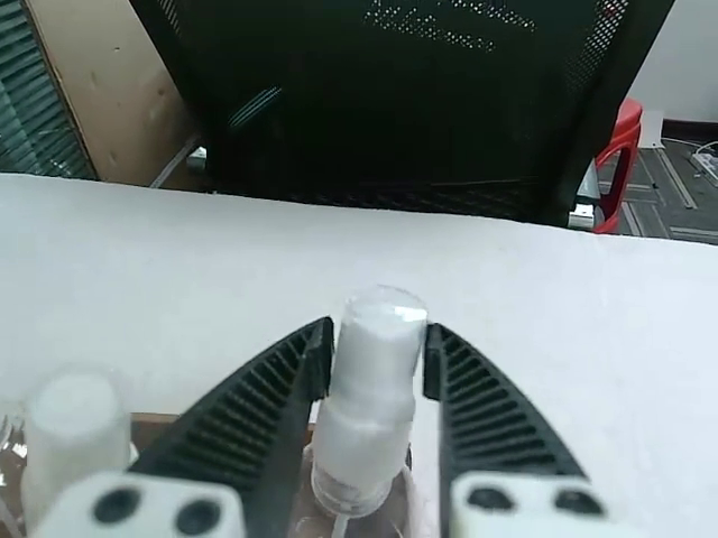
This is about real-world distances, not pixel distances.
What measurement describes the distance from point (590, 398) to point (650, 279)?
0.10 m

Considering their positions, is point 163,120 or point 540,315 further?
point 163,120

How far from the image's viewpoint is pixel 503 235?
1.145ft

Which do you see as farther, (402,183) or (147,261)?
(402,183)

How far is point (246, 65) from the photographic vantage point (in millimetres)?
446

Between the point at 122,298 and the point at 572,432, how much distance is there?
270 millimetres

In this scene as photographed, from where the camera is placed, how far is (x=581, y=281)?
0.32 m

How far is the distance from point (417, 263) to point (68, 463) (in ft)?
0.84

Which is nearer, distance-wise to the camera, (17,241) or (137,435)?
(137,435)

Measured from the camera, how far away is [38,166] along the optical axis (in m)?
1.07

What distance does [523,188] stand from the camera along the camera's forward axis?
52.8cm

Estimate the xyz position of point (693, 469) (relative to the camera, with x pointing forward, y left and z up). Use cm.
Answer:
(23.0, -14.8, -9.1)

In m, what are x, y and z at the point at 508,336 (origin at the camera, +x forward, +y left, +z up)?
(0.288, -0.079, -0.038)

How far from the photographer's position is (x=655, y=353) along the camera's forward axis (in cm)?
27.8

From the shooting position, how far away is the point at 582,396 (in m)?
0.26

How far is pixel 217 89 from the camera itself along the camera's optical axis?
486 millimetres

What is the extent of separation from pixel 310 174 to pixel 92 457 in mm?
471
